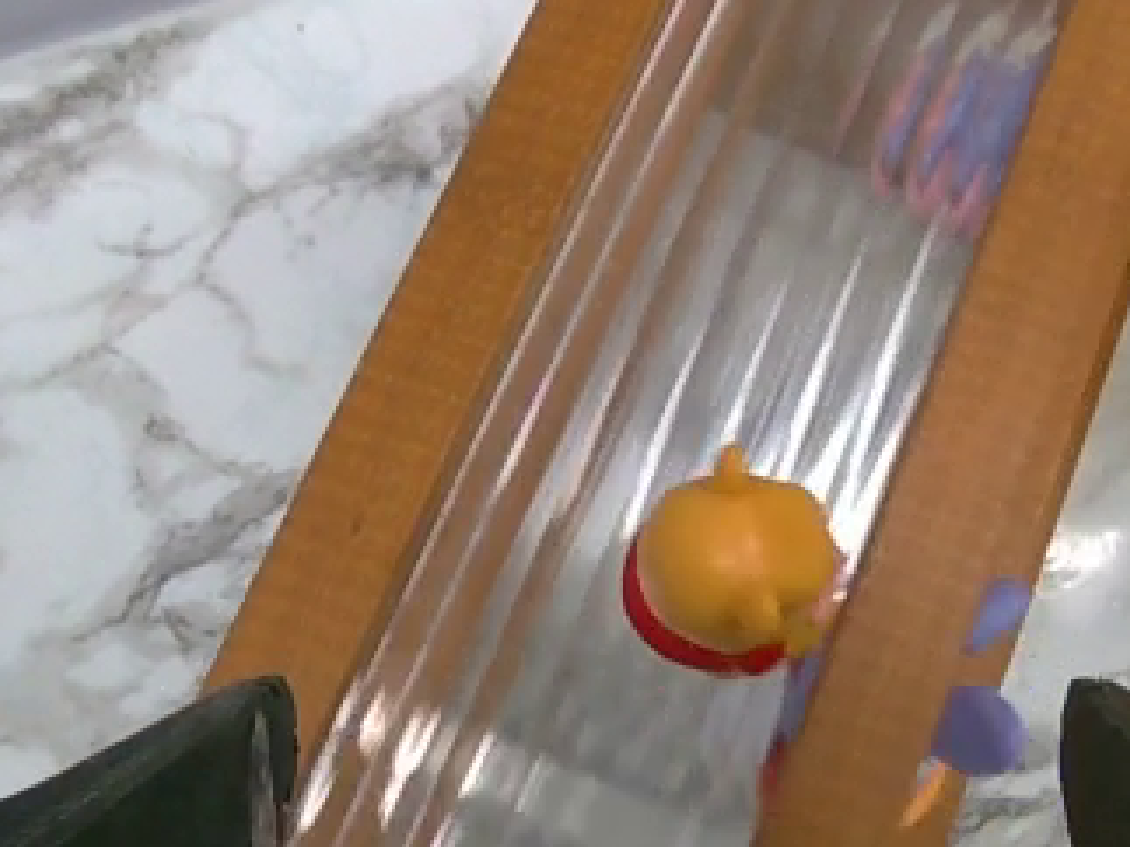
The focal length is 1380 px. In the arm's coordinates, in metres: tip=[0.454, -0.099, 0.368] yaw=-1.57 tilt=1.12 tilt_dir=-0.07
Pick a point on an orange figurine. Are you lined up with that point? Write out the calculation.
Orange figurine: pixel (732, 561)
Spot straight below the gripper: (628, 759)
Error right in the image ≈ 0.009 m
Error up in the image ≈ 0.020 m
Image right, in the arm's axes = (cos(yaw), sin(yaw)) = (cos(-1.57), sin(-1.57)) = (0.001, -1.000)
Image up, in the arm's axes = (-sin(yaw), cos(yaw)) = (1.000, 0.001)
Move = error right × image right + error up × image up = 0.009 × (0.001, -1.000) + 0.020 × (1.000, 0.001) = (0.020, -0.009) m
Goal = tip + move = (0.454, -0.099) + (0.020, -0.009) = (0.474, -0.108) m
Distance to move = √(0.020² + (-0.009)²) = 0.022 m
Lined up (within 0.02 m)? 0.022 ≥ 0.02, so no
